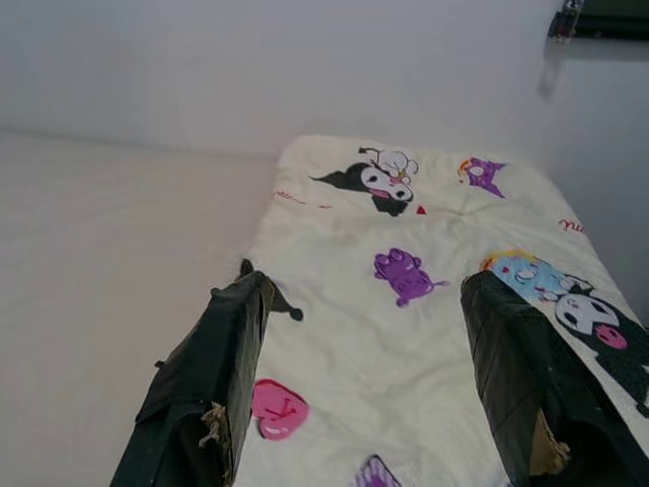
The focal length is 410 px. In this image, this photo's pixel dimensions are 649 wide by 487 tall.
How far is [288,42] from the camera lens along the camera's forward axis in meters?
0.888

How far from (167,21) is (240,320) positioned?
100.4 centimetres

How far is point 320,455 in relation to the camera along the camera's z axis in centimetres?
38.2

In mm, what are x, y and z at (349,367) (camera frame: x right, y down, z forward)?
(29, 152, 485)

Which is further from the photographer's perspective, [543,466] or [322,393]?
[322,393]

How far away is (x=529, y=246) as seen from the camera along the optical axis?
72.9 cm

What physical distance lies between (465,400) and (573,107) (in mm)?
741

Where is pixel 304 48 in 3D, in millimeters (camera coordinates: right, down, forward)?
(-43, -416, 891)

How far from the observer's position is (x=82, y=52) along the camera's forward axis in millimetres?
959

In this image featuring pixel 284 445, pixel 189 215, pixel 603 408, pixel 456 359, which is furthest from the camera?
pixel 189 215

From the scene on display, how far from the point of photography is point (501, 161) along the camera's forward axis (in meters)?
0.915

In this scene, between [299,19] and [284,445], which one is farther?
[299,19]

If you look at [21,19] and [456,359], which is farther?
[21,19]

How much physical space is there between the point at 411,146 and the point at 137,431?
968mm

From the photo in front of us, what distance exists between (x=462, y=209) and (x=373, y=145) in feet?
0.831

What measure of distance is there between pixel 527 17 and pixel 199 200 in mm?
766

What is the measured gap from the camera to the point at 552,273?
66.8 centimetres

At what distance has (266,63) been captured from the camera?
3.010ft

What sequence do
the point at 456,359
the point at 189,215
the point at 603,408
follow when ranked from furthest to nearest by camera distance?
the point at 189,215
the point at 456,359
the point at 603,408

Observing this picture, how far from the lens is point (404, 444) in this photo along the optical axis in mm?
412

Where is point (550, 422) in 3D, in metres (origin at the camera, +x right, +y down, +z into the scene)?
(0.036, 0.029, 0.065)

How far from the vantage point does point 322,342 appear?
0.512 m

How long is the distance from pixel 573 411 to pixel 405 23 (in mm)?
925
